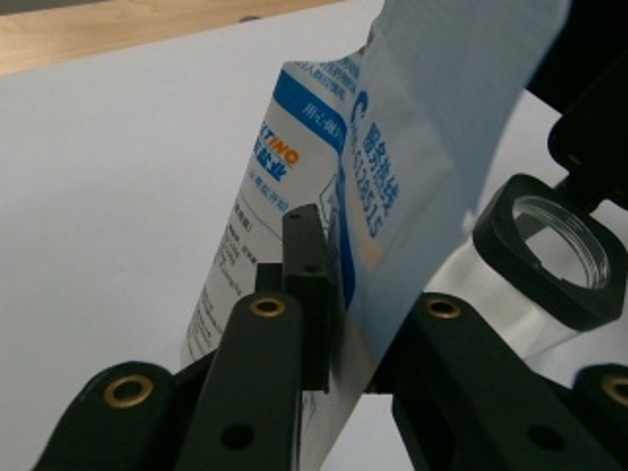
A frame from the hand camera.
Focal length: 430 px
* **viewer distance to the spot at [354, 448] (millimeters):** 202
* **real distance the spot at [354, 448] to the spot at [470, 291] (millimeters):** 98
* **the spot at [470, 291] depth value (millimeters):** 227
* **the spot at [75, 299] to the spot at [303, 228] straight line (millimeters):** 149
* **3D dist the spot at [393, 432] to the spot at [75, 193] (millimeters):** 211
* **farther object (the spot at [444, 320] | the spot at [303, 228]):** spot at [303, 228]
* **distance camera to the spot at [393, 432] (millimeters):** 214
